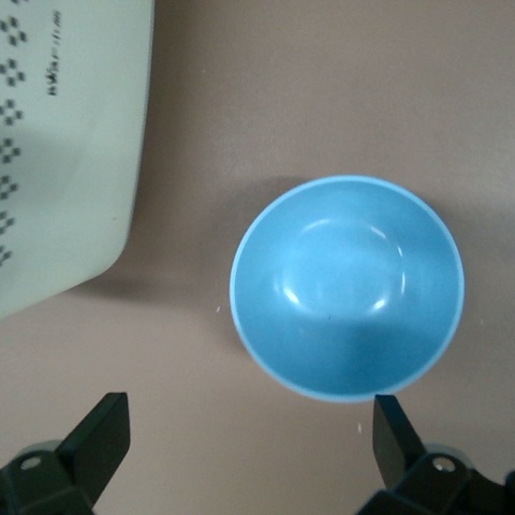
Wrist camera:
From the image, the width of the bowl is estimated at 136 mm.
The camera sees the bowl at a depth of 282 mm.
